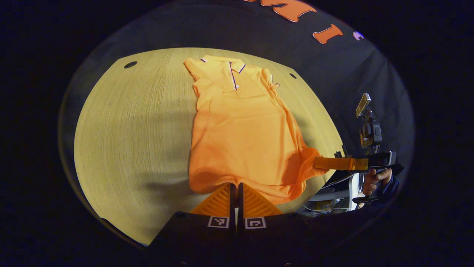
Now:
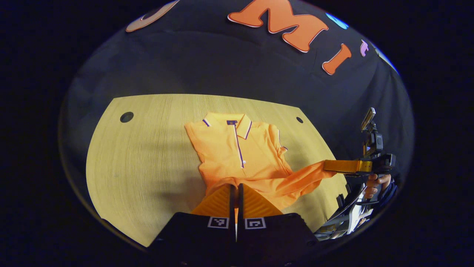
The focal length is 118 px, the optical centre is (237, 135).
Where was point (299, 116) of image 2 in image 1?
[292, 73]
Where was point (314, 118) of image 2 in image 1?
[308, 79]
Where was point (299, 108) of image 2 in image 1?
[292, 69]
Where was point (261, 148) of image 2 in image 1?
[254, 81]
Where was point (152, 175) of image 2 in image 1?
[146, 94]
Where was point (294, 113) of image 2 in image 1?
[287, 70]
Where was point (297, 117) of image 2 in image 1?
[290, 73]
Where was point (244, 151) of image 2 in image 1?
[237, 79]
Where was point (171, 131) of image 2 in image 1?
[171, 67]
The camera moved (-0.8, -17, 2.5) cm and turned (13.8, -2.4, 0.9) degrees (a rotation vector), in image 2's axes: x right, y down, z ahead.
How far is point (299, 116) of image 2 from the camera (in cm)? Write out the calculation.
Match in image 1: (292, 73)
Lens distortion: too large to triangulate
Depth ≈ 66.8 cm
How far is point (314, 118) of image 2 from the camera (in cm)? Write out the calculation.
Match in image 1: (308, 79)
Lens distortion: too large to triangulate
Depth ≈ 71.4 cm
